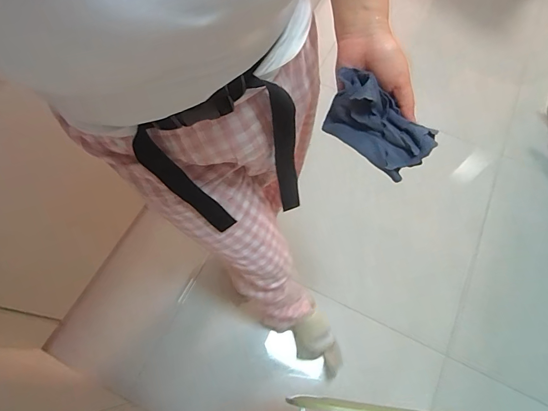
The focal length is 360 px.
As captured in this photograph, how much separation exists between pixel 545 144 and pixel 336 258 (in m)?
0.961

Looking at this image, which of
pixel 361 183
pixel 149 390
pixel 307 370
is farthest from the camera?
pixel 307 370

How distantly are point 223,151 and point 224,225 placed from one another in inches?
6.52

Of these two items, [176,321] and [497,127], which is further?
[497,127]

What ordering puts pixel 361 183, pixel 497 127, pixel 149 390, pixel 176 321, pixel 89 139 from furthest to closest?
1. pixel 497 127
2. pixel 361 183
3. pixel 176 321
4. pixel 149 390
5. pixel 89 139

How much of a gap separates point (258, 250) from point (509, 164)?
47.46 inches

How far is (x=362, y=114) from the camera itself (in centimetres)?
40.0

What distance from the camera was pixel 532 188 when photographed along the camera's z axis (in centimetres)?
137.2

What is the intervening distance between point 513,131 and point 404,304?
82.9 centimetres

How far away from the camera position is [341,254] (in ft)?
4.079

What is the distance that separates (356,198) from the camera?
131.3cm

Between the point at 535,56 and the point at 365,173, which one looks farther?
the point at 535,56

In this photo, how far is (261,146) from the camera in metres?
0.457

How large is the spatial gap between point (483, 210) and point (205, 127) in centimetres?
126.6

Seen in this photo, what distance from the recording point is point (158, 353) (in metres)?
1.107

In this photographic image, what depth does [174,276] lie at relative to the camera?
48.05 inches

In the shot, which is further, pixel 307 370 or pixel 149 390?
pixel 307 370

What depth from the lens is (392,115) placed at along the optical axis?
0.396 metres

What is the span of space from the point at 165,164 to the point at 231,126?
0.288ft

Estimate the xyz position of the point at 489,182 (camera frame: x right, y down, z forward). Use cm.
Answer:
(82.2, -8.6, 137.7)

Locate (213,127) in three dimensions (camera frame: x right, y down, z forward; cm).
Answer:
(-6.8, -8.7, 40.2)

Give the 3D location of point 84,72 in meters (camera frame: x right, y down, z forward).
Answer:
(-0.108, -0.076, 0.206)

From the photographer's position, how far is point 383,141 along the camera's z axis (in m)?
0.390
